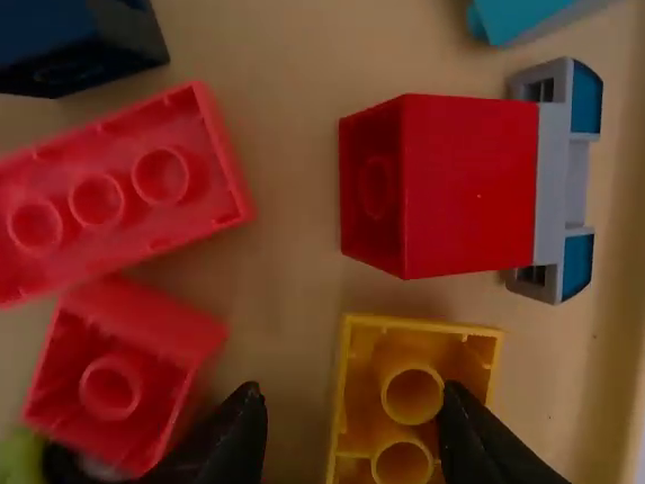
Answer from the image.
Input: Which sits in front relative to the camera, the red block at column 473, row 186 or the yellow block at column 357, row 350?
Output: the red block
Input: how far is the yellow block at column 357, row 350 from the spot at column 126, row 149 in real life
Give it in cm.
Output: 6.8 cm
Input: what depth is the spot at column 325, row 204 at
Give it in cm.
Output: 10.8 cm
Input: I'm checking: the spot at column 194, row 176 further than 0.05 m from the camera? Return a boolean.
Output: true
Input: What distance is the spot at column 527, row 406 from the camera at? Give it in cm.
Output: 10.9 cm
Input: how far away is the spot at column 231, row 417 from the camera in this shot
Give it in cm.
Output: 7.5 cm
